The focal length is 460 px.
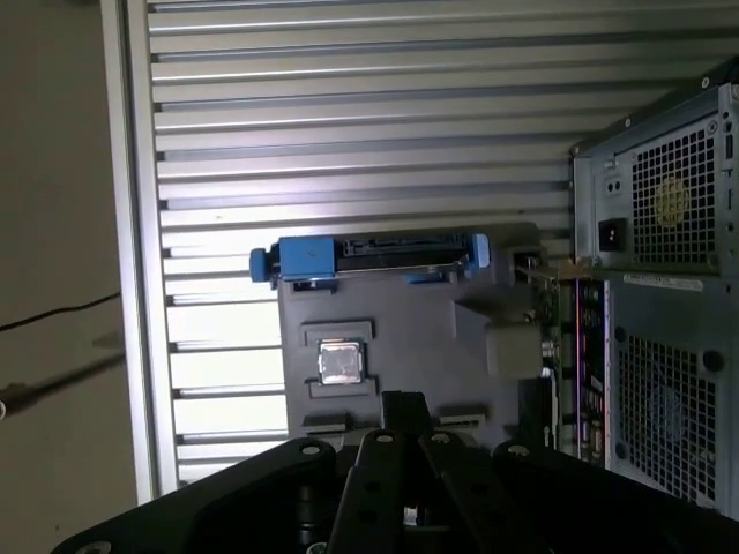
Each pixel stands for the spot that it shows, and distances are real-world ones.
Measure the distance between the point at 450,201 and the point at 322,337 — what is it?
152 mm

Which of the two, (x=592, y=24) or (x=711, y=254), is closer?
(x=711, y=254)

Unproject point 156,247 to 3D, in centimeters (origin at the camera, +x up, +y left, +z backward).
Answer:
(2.9, 17.6, -37.4)

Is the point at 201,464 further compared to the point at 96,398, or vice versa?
the point at 96,398

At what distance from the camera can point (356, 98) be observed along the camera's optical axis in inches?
14.62

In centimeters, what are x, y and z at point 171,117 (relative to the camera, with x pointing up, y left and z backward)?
(13.5, 16.3, -37.0)

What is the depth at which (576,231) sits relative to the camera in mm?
369

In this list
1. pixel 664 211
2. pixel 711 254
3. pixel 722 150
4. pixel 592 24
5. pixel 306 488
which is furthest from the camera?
pixel 592 24

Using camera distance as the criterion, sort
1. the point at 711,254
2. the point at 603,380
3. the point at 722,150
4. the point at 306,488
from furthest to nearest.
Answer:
1. the point at 603,380
2. the point at 711,254
3. the point at 722,150
4. the point at 306,488

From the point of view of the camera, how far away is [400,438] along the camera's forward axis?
11.6 centimetres

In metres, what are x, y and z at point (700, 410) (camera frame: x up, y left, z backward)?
(-0.067, -0.174, -0.238)

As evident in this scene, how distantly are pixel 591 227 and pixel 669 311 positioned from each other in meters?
0.123

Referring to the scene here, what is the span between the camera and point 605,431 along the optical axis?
331 millimetres

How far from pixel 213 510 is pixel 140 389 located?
0.337 meters

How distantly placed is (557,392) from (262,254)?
21.4cm

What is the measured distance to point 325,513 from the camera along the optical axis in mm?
107

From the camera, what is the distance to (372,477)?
0.303 ft

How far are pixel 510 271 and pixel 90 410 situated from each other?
4.062 feet

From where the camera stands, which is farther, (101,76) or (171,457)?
(101,76)

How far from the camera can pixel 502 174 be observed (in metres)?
0.375

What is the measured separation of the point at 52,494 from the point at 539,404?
1.396m

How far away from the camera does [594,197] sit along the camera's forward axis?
0.361 m

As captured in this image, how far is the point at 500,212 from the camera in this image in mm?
376
